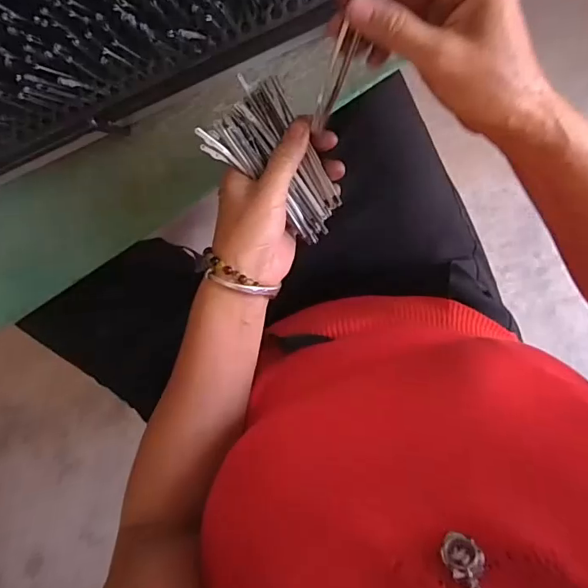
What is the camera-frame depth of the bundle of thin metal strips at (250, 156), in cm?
34.0
